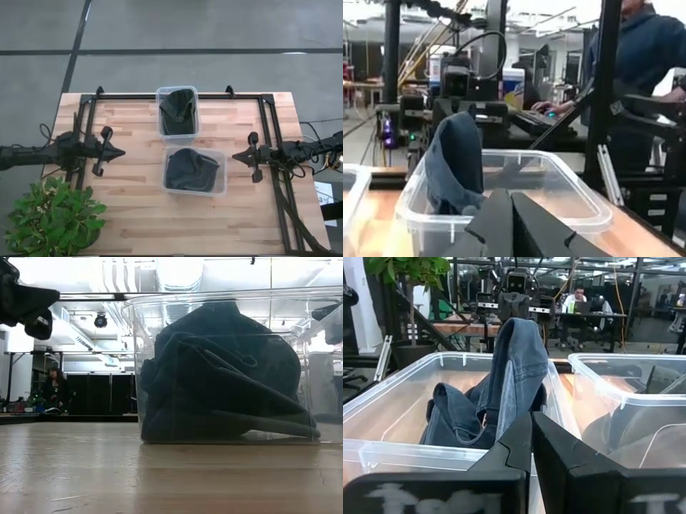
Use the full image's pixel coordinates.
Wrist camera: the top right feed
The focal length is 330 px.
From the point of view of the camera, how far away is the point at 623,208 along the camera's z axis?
0.545m

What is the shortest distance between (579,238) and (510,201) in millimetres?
27

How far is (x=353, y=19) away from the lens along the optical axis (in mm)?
4039

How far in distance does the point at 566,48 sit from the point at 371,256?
3.779 meters

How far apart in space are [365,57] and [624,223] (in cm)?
426.9

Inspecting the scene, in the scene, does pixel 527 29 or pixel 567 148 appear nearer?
pixel 567 148

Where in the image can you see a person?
[655,53]

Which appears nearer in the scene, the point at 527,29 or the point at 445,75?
the point at 445,75

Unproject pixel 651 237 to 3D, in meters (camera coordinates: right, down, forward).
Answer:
(0.187, 0.150, 0.463)

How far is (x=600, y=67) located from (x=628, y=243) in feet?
1.406

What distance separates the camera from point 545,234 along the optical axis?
0.245 feet

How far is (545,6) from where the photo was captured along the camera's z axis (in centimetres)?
392.5

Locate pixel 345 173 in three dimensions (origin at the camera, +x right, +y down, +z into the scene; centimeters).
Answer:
(-19.3, 5.2, 35.8)

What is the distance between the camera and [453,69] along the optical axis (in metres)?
0.561

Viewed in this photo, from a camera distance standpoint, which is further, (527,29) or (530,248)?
(527,29)

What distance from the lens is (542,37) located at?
12.902ft

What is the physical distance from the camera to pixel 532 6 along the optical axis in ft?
12.831

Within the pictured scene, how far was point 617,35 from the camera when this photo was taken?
29.02 inches
